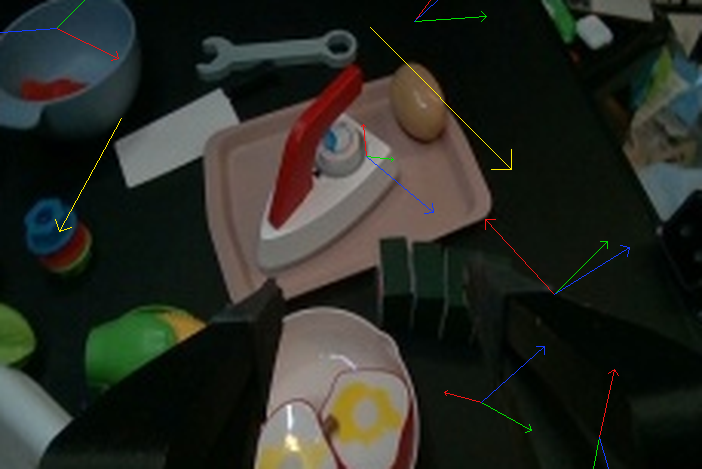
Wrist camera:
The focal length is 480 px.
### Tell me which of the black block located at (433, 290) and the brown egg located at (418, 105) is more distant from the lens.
brown egg

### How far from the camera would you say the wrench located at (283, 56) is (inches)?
18.7

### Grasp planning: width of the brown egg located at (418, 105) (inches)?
1.7

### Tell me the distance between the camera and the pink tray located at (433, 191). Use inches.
15.8

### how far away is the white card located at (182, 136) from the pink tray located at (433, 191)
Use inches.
8.9

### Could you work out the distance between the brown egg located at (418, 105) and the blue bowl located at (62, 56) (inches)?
13.3

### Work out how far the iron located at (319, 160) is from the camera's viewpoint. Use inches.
14.7

